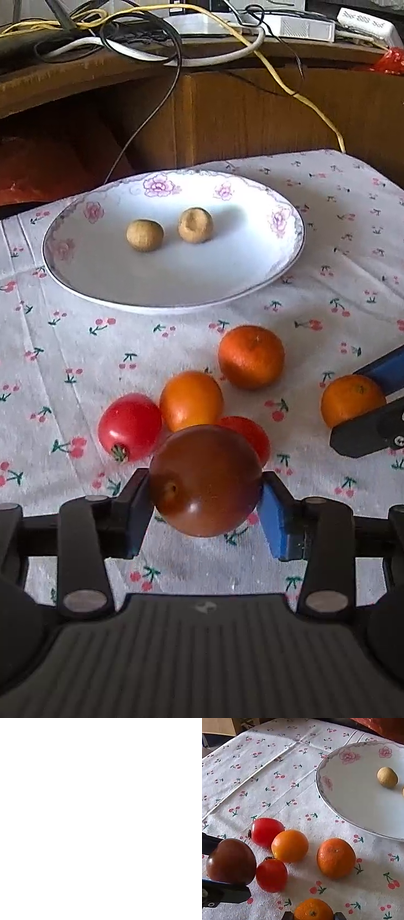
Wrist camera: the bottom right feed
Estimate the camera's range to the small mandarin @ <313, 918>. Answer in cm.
13

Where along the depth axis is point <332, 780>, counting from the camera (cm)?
27

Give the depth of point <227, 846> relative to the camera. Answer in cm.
17

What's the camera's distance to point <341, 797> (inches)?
10

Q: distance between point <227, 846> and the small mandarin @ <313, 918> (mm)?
86

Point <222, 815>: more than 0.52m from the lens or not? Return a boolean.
False

